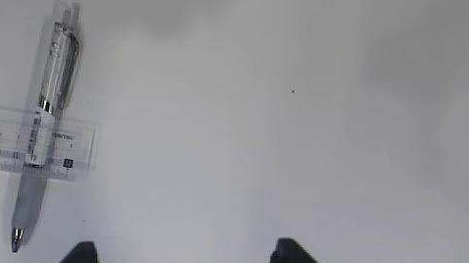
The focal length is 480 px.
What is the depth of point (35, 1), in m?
0.285
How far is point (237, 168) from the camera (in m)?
0.308
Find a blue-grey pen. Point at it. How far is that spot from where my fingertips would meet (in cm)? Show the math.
Where the fingertips would meet: pixel (183, 254), depth ≈ 12.1 cm
Blue-grey pen: pixel (58, 78), depth ≈ 28.2 cm
Forward = object depth - fingertip depth = 28.2 - 12.1 = 16.1 cm
Right of the fingertips ≈ -7.5 cm
Down from the fingertips ≈ -6.9 cm
Total distance = √(forward² + right² + down²) = √(16.1² + (-7.5)² + (-6.9)²) = 19.1 cm
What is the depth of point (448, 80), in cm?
31.4
